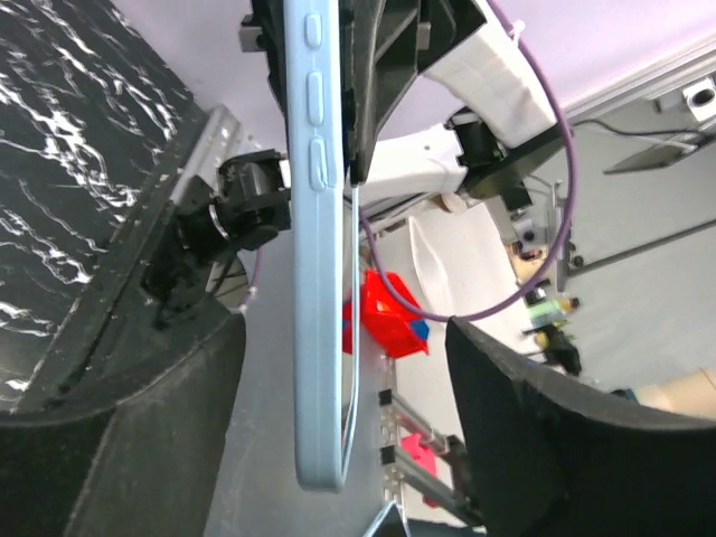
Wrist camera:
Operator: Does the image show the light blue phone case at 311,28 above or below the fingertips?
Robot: Above
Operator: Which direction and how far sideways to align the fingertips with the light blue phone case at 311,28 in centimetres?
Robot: Left by 0.7 cm
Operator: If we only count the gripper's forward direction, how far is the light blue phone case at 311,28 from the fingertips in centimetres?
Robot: 2.2 cm
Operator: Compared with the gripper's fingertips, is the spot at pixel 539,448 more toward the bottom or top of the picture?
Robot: Bottom
